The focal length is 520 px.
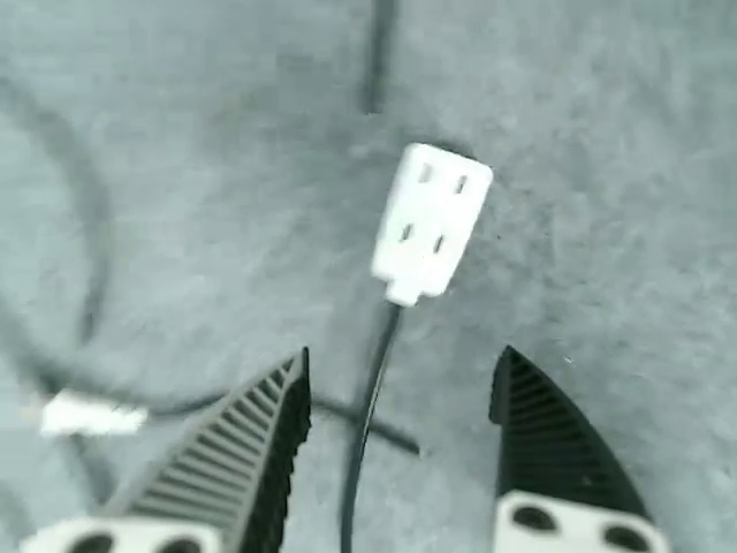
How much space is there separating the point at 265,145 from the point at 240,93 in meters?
0.02

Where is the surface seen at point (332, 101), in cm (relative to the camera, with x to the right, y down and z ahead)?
(-1.3, -6.8, 20.2)

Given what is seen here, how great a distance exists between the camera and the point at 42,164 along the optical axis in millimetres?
230

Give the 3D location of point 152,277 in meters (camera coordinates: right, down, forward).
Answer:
(-0.095, -0.001, 0.231)

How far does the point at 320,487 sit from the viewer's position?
0.24m

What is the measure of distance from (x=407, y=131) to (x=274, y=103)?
0.05m

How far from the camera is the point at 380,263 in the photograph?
198 mm

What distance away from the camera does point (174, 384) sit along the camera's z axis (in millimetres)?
241

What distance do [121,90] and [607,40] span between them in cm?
18.9

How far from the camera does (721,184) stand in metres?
0.19

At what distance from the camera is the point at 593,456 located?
8.7 centimetres

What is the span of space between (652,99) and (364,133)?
10.4cm

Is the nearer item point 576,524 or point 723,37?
point 576,524

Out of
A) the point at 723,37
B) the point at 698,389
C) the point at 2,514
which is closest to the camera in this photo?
the point at 723,37

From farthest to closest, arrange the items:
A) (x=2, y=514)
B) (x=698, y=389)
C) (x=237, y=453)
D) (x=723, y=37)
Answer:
(x=2, y=514)
(x=698, y=389)
(x=723, y=37)
(x=237, y=453)

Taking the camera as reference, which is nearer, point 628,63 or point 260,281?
point 628,63

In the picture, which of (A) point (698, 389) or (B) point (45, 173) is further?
(B) point (45, 173)

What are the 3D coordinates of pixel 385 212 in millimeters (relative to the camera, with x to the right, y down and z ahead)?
(7, -26, 208)

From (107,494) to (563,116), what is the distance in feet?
0.89

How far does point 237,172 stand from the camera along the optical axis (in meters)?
0.21

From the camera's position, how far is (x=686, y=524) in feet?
0.71

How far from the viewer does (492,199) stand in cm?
20.1

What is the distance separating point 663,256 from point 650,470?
0.09 metres
